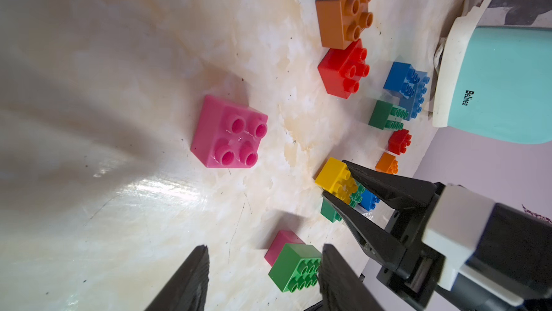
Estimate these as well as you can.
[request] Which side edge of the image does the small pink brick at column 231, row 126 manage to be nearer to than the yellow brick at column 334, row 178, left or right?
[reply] Left.
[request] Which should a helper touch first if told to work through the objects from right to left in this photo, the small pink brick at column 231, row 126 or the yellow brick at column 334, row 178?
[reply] The yellow brick.
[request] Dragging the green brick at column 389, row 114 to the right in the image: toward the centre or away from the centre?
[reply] Away from the centre.
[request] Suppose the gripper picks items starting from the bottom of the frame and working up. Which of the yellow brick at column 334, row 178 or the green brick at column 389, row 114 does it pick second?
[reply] The green brick.
